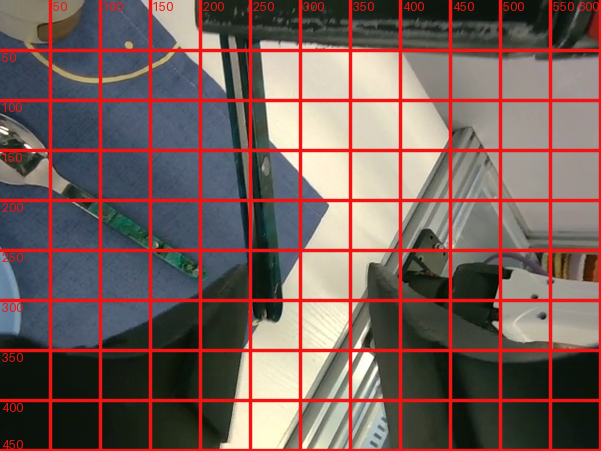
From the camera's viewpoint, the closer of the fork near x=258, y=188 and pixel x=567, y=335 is the fork near x=258, y=188.
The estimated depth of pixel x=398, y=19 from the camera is 82 mm.
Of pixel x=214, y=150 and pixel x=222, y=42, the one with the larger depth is pixel x=214, y=150.
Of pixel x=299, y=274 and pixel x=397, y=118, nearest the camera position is pixel x=299, y=274.
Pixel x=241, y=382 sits 371 mm from the camera.
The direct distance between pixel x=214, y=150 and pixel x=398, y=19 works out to 293 mm.
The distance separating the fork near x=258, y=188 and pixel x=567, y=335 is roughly 353 mm.
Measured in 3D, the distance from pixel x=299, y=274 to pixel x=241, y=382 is 127 mm.
